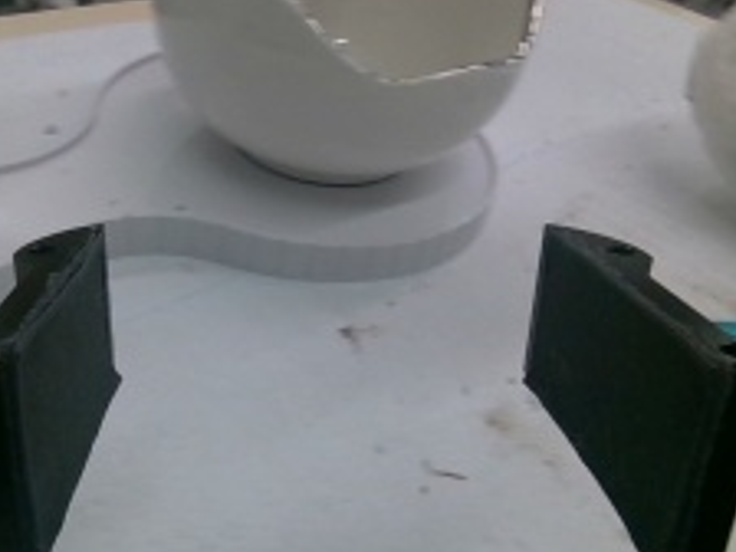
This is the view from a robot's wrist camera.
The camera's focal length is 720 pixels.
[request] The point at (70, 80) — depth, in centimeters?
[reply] 31.5 cm.
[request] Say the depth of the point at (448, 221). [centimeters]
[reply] 27.2 cm.
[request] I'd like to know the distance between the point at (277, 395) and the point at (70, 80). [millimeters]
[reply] 203 mm.
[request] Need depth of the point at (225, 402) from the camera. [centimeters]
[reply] 19.6 cm.
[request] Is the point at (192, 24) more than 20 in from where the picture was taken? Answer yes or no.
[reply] No.
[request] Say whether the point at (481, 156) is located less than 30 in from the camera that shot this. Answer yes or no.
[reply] Yes.
